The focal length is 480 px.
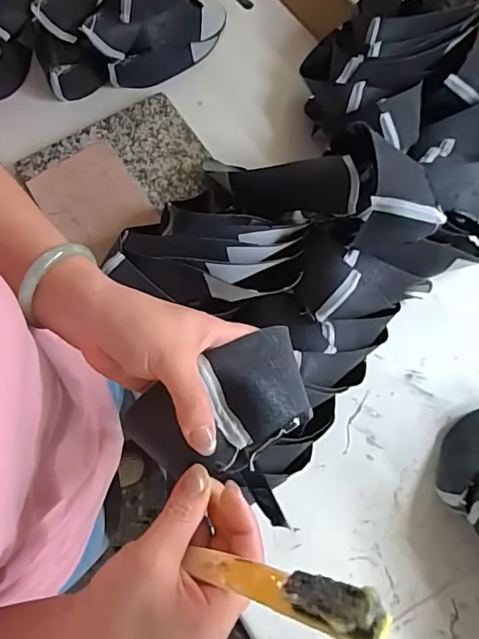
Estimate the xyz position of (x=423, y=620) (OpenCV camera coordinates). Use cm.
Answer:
(19.9, 35.5, 64.5)

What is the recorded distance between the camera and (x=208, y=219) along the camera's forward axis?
598 mm

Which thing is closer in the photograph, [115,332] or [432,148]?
[115,332]

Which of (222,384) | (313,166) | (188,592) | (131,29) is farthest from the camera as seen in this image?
(131,29)

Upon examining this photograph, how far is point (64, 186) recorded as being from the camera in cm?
72.6

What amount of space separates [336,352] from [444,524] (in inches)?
10.40

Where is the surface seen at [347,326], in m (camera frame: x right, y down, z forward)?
(0.115, 0.006, 0.628)

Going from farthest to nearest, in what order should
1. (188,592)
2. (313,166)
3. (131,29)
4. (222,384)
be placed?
(131,29) → (313,166) → (222,384) → (188,592)

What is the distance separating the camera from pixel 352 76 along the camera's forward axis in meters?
0.739

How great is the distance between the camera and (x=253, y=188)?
2.141 feet

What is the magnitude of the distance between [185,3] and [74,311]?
662 millimetres

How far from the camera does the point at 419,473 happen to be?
2.271ft

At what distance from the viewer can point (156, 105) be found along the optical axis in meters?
0.780

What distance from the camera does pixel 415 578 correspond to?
2.155 feet

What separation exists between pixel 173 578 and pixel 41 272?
202 mm

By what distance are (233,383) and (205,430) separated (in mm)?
36

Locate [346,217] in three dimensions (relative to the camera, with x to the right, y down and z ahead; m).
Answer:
(0.115, -0.127, 0.628)

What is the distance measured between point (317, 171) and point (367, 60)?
0.239 meters

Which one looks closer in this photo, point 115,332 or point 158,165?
point 115,332

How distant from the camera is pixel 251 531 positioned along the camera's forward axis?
0.920ft

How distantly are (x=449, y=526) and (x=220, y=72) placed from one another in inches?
30.16

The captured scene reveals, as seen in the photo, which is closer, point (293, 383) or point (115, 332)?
point (115, 332)

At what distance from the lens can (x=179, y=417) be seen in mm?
285
